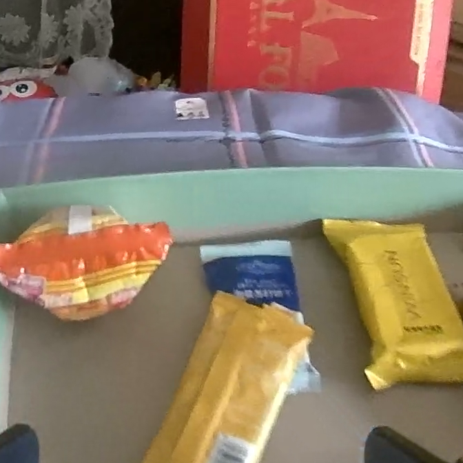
To stop the long yellow snack bar at (218, 426) from being pushed sideways into the crumpled orange-and-yellow packet at (80, 267), which side of the long yellow snack bar at (218, 426) should a stopper go on, left or right, as the camera sees it? Left
Sweeping the bright yellow wrapped bar at (408, 312) farther from the small blue cracker packet at (249, 278): fingers go on which side of the bright yellow wrapped bar at (408, 312), right or left, in the camera view? Left
Which side of the bright yellow wrapped bar at (408, 312), right or left from the camera's view, is nearer to the crumpled orange-and-yellow packet at (80, 267) for a hand to reach in? Left
